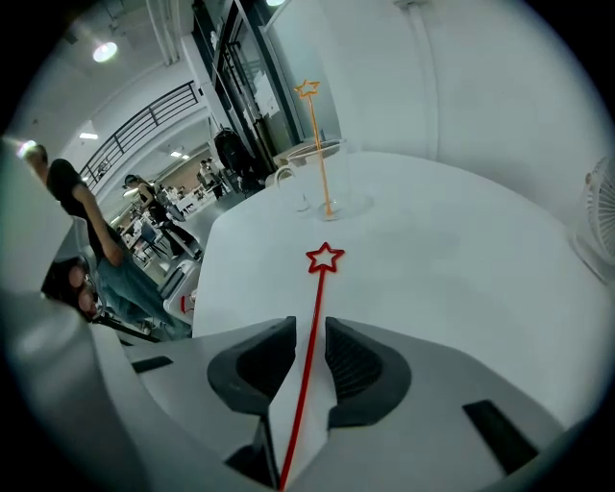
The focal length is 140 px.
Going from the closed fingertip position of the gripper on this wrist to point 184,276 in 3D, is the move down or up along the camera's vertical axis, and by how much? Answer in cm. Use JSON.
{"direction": "down", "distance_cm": 8.9}

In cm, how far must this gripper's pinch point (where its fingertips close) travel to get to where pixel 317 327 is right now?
2.2

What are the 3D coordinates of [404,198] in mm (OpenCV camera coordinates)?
(152, -80, 203)

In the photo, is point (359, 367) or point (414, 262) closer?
point (359, 367)

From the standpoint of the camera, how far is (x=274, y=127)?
4.827 feet

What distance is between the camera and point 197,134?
2.67 meters

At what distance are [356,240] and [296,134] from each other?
1582mm

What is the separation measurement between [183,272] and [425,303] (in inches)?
35.80

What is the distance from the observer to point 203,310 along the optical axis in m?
0.16

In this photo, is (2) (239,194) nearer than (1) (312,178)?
No

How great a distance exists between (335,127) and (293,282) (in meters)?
1.24

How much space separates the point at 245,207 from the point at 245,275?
0.890ft

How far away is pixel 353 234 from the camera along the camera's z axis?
0.18m

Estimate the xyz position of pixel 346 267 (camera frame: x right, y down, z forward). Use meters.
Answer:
(0.039, 0.021, 0.149)

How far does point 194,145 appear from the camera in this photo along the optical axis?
2.82m

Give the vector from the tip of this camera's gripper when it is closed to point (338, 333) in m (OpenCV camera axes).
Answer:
(0.026, 0.003, -0.021)

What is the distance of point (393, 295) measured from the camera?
113mm

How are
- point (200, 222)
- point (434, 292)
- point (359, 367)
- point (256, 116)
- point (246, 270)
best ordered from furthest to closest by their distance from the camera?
point (200, 222) → point (256, 116) → point (246, 270) → point (434, 292) → point (359, 367)

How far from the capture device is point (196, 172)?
3.21m

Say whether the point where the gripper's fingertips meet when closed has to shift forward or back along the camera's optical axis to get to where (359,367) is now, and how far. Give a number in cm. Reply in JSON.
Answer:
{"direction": "back", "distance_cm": 4.5}

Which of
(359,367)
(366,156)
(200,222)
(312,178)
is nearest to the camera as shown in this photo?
(359,367)

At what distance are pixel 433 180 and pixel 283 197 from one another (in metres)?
0.34

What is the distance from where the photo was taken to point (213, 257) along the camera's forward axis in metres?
0.25

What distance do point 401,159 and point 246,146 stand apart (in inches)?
122.92

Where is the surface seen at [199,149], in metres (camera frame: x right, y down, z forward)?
(-3.032, -2.708, 2.937)

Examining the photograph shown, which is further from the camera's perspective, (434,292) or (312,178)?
(312,178)

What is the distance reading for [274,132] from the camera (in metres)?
1.55
